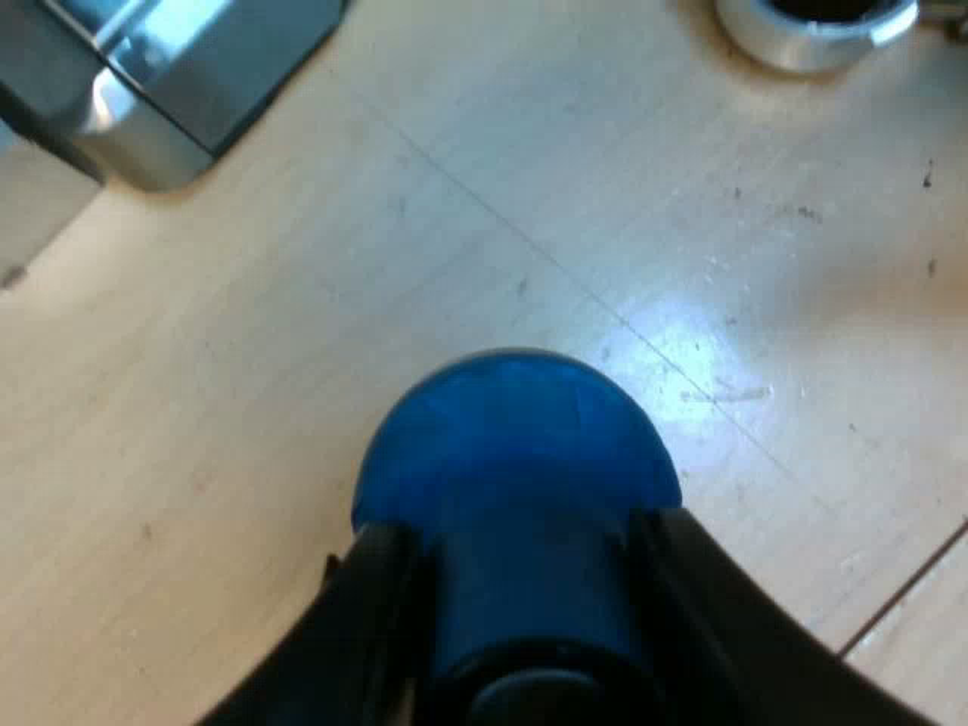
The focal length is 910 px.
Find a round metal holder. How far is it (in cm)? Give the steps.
Pixel: (817, 32)
Opposite edges: (728, 37), (900, 37)
Size in pixels = 900 - 728 = 172 px
Real size: about 5.0 cm
Depth = focal length * real size / size in pixels = 910 * 5.0 / 172 = 26.5 cm
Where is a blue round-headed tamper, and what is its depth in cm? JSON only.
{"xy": [516, 456], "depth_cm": 12.5}
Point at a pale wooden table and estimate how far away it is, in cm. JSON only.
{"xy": [227, 456], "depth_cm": 28.7}
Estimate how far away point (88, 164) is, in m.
0.278
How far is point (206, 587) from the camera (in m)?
0.285
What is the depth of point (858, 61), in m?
0.290
